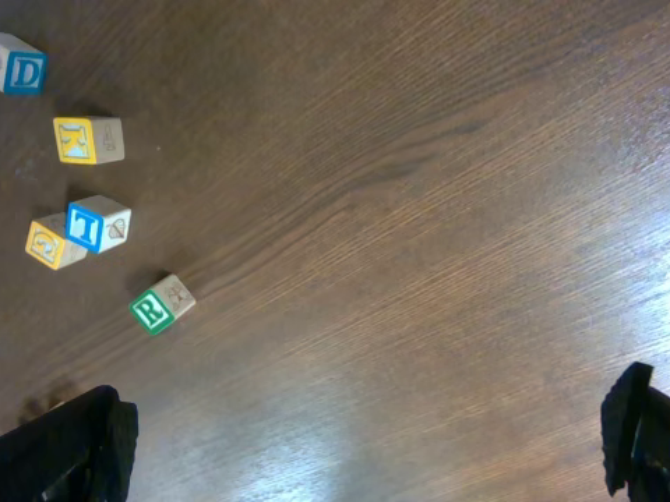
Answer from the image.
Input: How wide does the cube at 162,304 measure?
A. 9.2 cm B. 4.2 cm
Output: B
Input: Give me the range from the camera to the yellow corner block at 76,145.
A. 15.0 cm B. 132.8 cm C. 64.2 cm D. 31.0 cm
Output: D
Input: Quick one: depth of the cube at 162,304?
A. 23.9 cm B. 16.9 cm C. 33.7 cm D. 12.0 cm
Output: C
